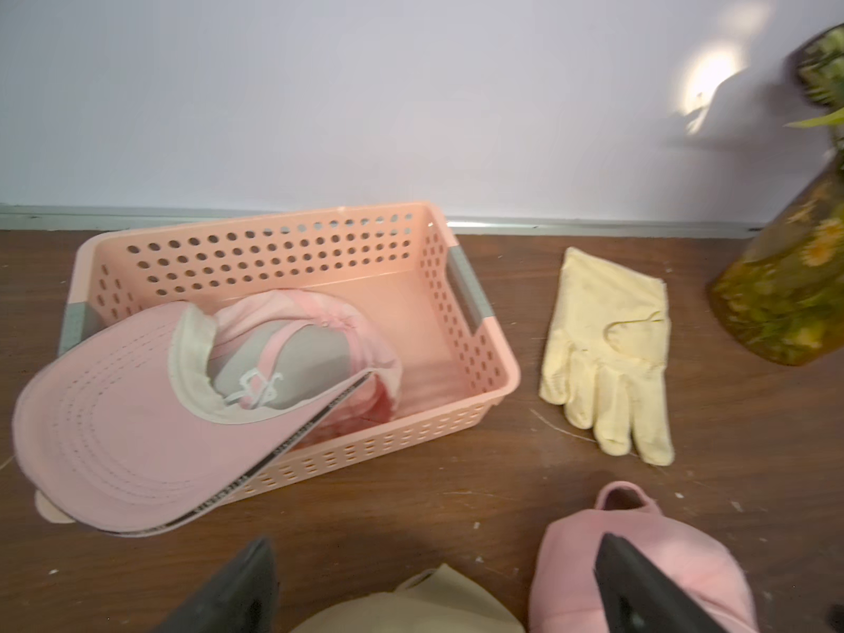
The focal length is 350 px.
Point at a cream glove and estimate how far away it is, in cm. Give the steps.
Position in the image: (604, 361)
Opposite edges: (547, 343), (664, 366)
Span in pixels = √((664 − 547)² + (366 − 343)²) = 119 px
Actual span ≈ 13.8 cm
Distance = focal length × actual span / span in pixels = 350 × 13.8 / 119 = 40.6 cm
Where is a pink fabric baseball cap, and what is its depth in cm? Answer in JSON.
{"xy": [168, 407], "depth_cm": 22.8}
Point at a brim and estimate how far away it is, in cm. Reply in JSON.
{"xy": [133, 464], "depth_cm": 19.8}
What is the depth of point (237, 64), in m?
0.321
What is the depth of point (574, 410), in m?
0.346
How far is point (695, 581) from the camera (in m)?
0.206
